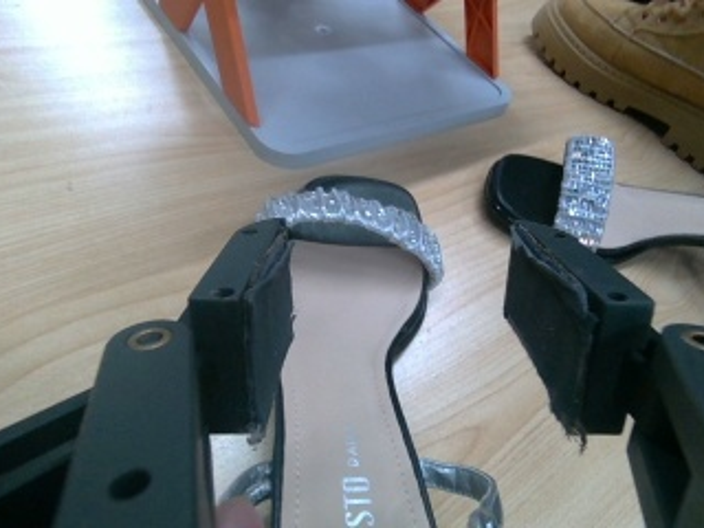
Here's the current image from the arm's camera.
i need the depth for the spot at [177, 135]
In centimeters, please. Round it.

29 cm.

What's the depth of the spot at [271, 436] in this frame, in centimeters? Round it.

20 cm.

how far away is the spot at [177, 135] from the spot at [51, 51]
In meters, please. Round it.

0.11 m.

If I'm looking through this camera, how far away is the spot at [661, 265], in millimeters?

336 mm.

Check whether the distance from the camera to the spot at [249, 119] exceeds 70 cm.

No.

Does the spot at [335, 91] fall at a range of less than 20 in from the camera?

Yes.

